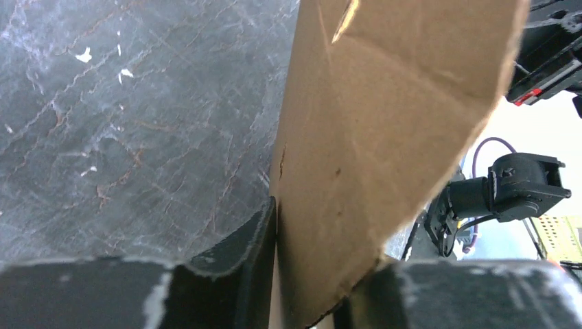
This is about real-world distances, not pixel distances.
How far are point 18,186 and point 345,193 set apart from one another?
7.19 inches

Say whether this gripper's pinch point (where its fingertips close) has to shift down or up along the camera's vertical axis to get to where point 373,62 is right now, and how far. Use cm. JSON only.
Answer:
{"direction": "up", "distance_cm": 4.1}

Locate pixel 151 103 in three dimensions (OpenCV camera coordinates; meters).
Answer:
(-0.105, -0.045, 0.214)

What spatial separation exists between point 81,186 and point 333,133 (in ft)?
0.559

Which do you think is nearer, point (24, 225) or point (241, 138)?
point (24, 225)

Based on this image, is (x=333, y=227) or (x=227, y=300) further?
(x=333, y=227)

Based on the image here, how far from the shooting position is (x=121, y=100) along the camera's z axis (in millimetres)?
201

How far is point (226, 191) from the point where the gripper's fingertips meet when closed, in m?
0.104

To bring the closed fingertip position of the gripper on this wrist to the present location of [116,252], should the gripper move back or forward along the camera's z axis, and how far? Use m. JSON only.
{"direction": "forward", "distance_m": 0.030}

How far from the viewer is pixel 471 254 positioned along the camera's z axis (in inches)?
20.66

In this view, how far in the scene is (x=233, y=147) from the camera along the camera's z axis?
0.252 m

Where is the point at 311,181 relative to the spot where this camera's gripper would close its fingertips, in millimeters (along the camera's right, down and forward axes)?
(7, -14, -59)

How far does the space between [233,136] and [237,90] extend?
46mm

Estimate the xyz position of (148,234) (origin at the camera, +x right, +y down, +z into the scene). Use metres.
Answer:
(-0.096, 0.045, 0.193)

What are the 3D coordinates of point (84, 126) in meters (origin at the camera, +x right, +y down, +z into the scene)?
(-0.132, -0.024, 0.183)

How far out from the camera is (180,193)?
213mm

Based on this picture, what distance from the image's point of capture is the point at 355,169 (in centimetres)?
6.4

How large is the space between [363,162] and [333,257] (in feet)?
0.078

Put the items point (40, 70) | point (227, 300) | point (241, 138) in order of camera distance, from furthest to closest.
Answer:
point (241, 138), point (40, 70), point (227, 300)

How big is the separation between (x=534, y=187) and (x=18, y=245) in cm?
51.5

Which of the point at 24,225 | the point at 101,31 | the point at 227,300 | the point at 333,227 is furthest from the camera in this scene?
the point at 101,31

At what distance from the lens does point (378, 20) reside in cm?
6.5

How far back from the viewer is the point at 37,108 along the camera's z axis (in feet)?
0.556

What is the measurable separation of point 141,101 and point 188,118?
1.37 inches

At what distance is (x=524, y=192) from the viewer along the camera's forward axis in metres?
0.391

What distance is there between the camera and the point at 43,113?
0.171 metres

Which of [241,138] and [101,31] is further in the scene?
[241,138]
